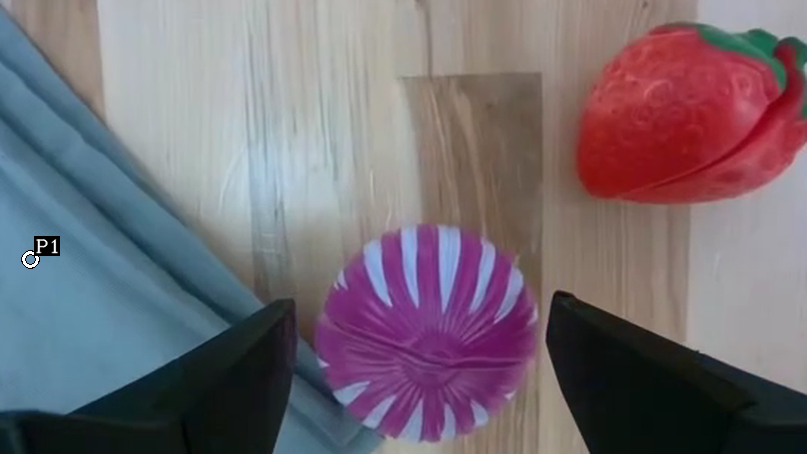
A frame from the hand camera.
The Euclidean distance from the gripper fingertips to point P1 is 10.7 cm.
